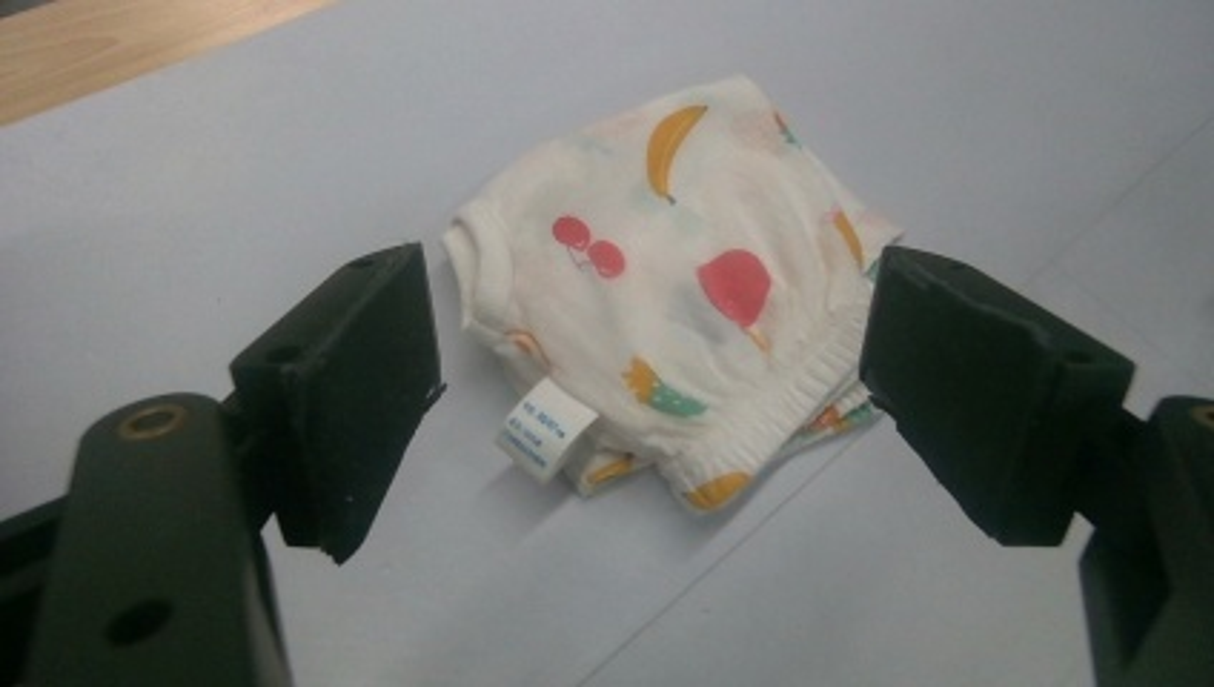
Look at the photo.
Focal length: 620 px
> please estimate depth for the small white label at (x=551, y=419)
Measure in inches. Answer in JSON.
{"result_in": 7.0}
> The small white label at (x=551, y=419) less wide than 0.32 inches? Answer in JSON.
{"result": false}
> For the log: distance between the cloth at (x=662, y=250) and the small white label at (x=551, y=419), in inches? Answer in JSON.
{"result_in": 3.4}
